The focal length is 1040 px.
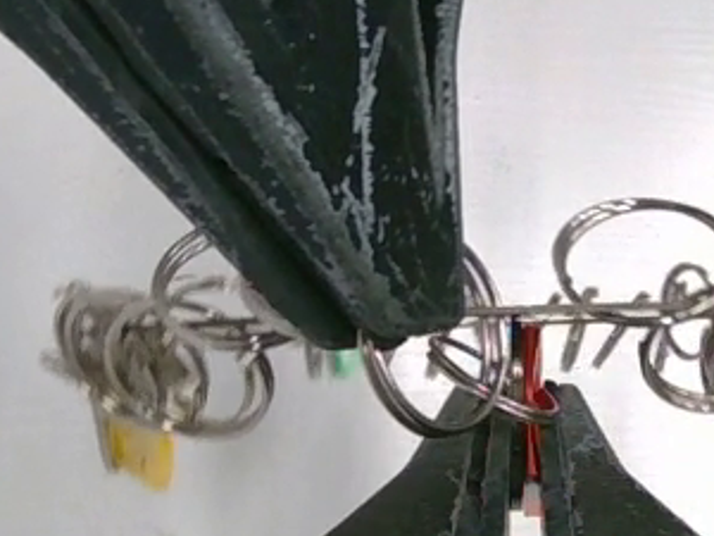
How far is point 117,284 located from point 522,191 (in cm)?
16.0

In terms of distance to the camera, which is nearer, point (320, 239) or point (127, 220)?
point (320, 239)

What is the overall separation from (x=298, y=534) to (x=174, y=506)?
46mm

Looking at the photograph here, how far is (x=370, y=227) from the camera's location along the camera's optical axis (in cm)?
10.4

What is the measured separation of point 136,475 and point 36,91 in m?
0.16

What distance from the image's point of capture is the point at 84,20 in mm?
92

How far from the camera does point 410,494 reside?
0.10 meters

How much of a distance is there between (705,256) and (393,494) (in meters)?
0.33

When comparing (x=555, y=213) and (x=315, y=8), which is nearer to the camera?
(x=315, y=8)

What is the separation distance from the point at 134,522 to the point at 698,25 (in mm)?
299

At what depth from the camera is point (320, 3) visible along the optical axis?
100 millimetres

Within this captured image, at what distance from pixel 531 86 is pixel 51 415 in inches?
8.82

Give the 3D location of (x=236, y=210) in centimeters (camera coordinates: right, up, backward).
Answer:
(-1.1, 0.5, -10.1)

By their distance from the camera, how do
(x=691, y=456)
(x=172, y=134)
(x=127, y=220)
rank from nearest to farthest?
(x=172, y=134) → (x=691, y=456) → (x=127, y=220)

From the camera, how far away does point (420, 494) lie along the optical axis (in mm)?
101

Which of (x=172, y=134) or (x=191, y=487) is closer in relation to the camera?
(x=172, y=134)

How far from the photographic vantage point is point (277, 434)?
0.40 m

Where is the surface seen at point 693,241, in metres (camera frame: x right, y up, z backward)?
(0.137, 0.011, -0.405)

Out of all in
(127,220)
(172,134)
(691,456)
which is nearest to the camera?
(172,134)

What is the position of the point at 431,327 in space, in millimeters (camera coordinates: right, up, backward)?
(8, -6, -111)

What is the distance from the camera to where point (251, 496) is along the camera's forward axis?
0.39 meters

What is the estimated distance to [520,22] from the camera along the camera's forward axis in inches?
16.88

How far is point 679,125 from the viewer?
0.41 meters
